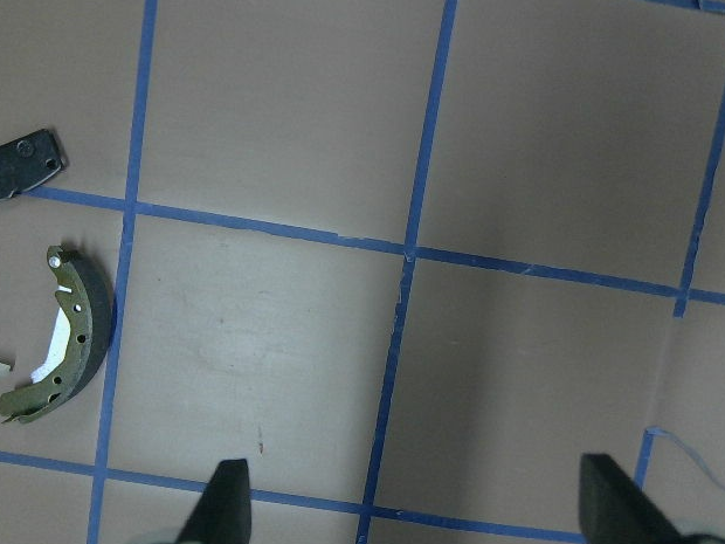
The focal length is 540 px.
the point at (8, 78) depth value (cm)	44.5
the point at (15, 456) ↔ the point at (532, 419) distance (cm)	46.0
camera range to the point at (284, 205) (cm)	45.8
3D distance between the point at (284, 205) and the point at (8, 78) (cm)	24.6
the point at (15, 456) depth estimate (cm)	48.2
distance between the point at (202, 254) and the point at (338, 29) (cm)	21.8
